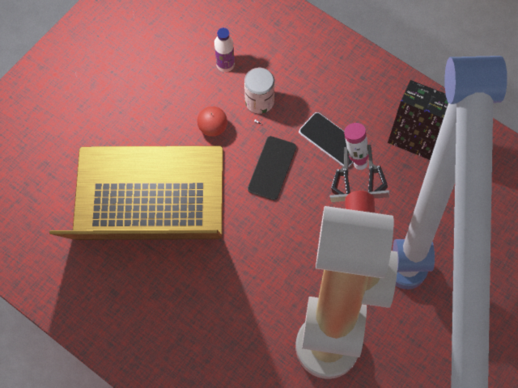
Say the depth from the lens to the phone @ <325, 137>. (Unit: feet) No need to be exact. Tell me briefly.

Around 7 feet.

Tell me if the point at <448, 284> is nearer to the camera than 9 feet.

Yep.

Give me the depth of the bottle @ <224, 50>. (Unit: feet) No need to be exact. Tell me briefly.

Estimated at 7 feet.

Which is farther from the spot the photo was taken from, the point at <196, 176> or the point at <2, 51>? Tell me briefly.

The more distant is the point at <2, 51>.

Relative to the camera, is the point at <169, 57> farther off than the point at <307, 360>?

Yep.

